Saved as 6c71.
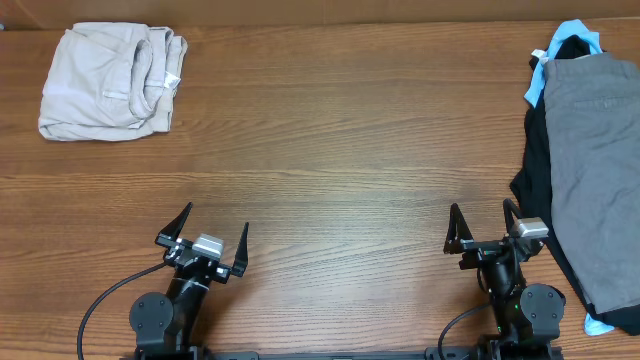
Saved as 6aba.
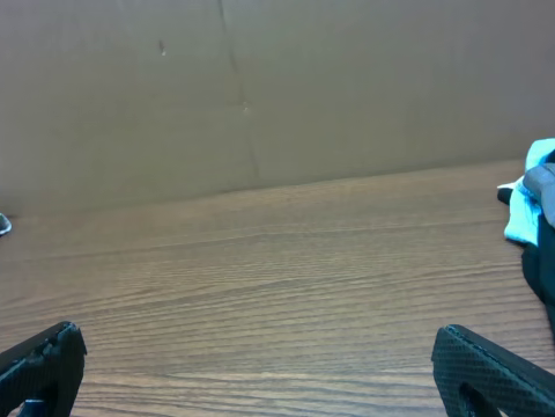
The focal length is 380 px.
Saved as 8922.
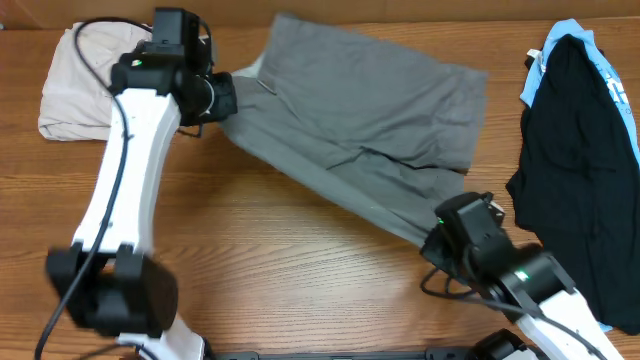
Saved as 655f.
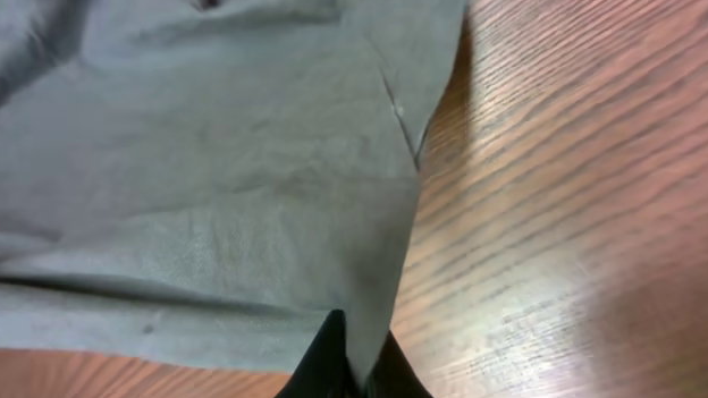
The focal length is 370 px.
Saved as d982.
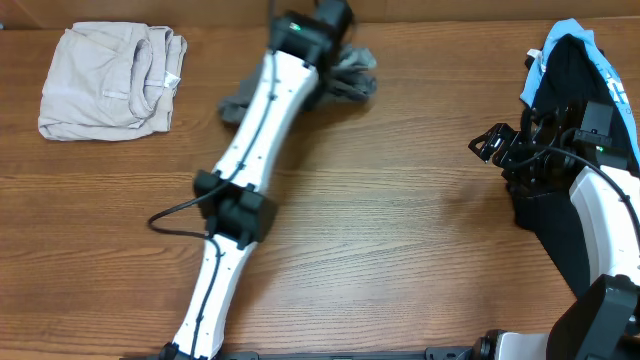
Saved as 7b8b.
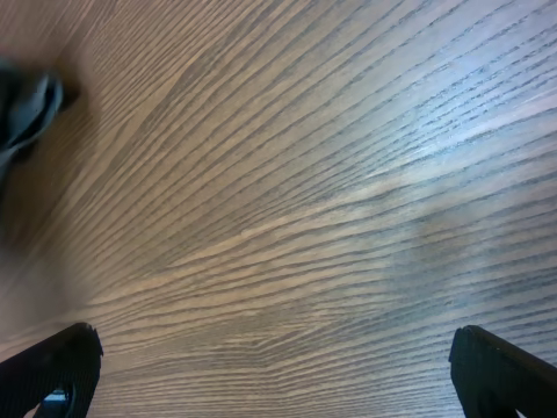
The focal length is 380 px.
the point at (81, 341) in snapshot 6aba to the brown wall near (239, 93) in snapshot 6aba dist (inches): 20.8
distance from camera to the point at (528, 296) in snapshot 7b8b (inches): 6.8
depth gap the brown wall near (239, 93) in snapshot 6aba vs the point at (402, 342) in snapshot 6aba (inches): 10.3
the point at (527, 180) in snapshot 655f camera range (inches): 7.9
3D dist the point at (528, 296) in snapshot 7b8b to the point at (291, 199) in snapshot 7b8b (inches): 5.1
